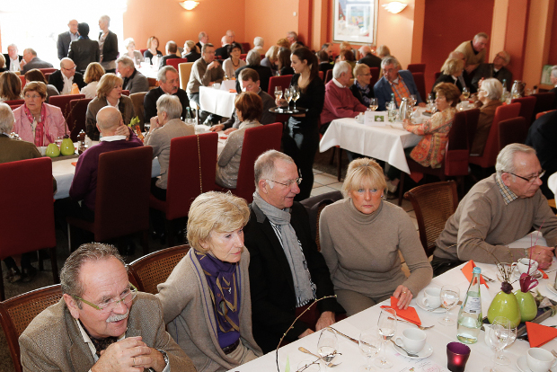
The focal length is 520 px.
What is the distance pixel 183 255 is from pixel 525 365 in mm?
1415

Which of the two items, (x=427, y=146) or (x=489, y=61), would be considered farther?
(x=489, y=61)

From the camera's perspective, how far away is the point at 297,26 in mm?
12328

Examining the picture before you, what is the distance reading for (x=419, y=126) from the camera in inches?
200

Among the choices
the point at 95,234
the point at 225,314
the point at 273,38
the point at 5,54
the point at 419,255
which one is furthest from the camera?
the point at 273,38

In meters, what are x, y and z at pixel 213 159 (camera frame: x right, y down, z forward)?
(-0.50, -0.20, 4.01)

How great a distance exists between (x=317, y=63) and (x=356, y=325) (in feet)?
12.4

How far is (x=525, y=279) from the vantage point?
2.08 m

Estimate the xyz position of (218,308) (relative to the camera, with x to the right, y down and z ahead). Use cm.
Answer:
(-24, 49, 209)

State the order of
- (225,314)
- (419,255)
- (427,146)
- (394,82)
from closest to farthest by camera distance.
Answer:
(225,314) → (419,255) → (427,146) → (394,82)

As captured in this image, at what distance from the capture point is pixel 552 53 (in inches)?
326

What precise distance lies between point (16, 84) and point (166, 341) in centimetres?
438

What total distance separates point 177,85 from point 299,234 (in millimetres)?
3731

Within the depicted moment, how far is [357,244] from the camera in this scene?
2.57 m

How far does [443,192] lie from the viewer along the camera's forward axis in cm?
327

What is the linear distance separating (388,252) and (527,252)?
2.34 feet

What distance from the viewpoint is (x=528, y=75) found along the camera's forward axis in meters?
8.52

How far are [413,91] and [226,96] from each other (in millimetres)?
2548

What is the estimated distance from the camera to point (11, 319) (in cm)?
180

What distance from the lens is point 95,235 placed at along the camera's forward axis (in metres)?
3.58

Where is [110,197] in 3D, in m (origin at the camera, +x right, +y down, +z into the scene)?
(-1.12, 0.07, 3.47)

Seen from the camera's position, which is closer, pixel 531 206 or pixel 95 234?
pixel 531 206

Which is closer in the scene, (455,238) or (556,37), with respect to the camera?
(455,238)
